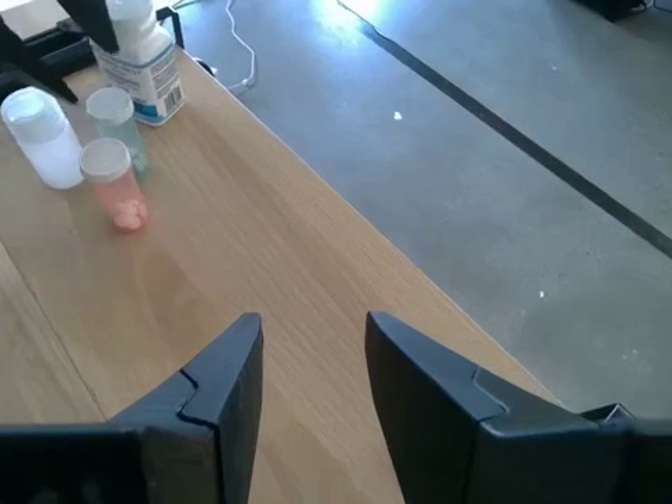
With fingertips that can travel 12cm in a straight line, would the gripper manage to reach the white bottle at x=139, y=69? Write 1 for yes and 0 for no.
0
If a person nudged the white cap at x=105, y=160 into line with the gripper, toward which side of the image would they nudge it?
Right
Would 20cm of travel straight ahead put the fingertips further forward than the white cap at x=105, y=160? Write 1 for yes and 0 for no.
1
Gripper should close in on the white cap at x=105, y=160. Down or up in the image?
Up
